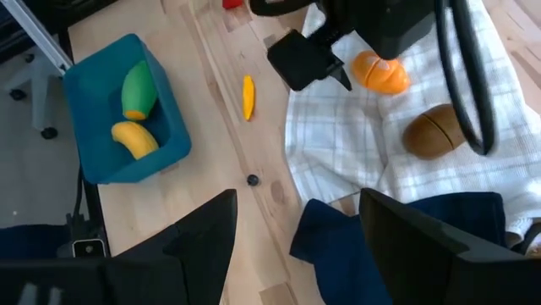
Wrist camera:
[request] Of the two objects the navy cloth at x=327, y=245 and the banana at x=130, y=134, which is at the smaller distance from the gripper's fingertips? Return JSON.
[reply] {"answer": "navy cloth"}
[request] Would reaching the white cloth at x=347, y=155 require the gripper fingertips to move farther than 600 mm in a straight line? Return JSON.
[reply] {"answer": false}
